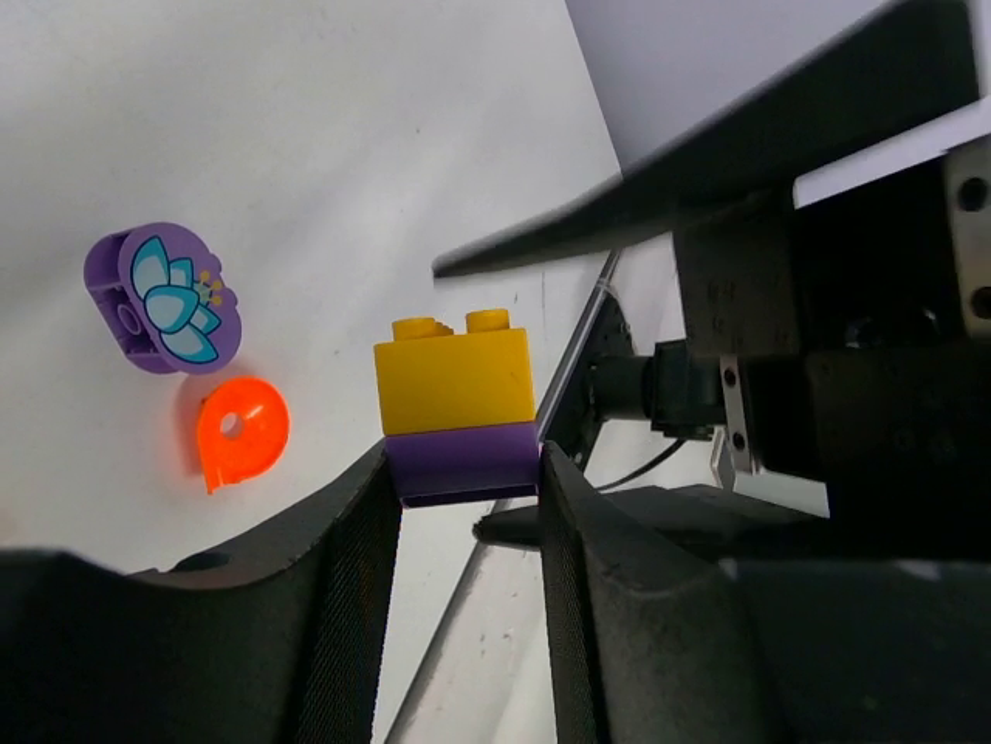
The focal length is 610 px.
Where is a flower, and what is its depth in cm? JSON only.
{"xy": [177, 310], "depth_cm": 24.0}
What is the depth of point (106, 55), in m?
0.246
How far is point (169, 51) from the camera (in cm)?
26.7
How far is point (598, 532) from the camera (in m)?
0.088
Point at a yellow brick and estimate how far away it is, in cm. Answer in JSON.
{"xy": [445, 380], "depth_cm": 12.2}
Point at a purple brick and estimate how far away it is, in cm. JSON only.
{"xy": [483, 464], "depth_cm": 12.4}
